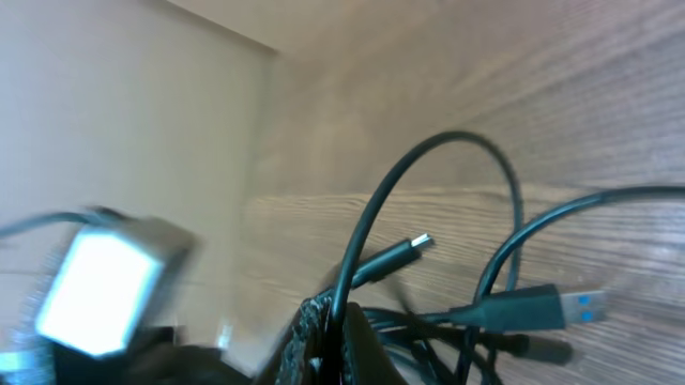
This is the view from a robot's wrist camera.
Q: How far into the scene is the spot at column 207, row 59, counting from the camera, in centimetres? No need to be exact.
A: 87
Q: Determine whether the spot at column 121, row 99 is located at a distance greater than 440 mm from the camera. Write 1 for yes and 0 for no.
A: 1
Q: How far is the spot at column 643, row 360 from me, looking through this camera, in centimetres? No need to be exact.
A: 20
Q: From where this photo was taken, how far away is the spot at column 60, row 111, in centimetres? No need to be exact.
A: 72
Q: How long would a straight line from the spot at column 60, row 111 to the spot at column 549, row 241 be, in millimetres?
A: 901
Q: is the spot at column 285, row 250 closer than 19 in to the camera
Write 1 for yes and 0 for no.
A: 0
